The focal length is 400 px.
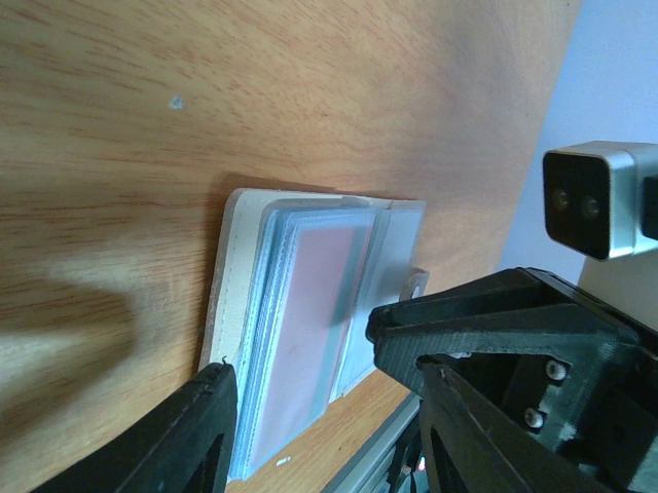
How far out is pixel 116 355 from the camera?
91mm

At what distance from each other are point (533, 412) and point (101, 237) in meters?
0.153

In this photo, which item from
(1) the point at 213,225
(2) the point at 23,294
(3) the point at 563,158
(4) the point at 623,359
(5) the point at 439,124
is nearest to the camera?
(2) the point at 23,294

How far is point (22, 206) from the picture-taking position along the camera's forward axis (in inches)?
2.64

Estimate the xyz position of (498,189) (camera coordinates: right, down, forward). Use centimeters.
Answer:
(19.0, -6.0, 44.3)

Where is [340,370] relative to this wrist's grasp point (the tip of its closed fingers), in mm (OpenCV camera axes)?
(6, 26, 95)

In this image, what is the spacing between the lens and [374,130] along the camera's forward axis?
163mm

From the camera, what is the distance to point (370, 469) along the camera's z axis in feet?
1.065

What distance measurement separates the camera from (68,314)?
7.9 centimetres

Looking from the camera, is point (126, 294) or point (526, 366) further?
point (526, 366)

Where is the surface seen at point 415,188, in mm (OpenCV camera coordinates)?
(50, -31, 223)

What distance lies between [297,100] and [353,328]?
10.9 centimetres

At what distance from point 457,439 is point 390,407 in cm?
27.2

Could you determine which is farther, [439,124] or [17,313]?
[439,124]

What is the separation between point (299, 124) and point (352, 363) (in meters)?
0.127

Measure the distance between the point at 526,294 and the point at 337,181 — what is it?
0.098 meters

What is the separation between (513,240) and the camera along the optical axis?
2.194ft

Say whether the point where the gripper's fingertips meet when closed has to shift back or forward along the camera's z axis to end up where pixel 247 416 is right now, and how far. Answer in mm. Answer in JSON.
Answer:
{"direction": "forward", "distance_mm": 34}

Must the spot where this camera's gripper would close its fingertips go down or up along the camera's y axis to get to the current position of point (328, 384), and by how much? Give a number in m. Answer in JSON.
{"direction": "down", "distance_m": 0.030}

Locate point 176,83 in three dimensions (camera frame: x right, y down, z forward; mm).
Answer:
(-31, -34, 84)

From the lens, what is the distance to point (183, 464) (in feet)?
0.232

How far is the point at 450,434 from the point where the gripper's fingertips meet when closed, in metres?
0.029

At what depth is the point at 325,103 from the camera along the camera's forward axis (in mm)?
130

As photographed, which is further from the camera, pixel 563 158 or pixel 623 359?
pixel 563 158

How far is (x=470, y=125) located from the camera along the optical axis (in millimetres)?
278

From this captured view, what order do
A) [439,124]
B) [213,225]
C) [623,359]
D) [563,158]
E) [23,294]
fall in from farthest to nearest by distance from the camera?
[439,124], [563,158], [623,359], [213,225], [23,294]

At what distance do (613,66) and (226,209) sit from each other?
2.319ft
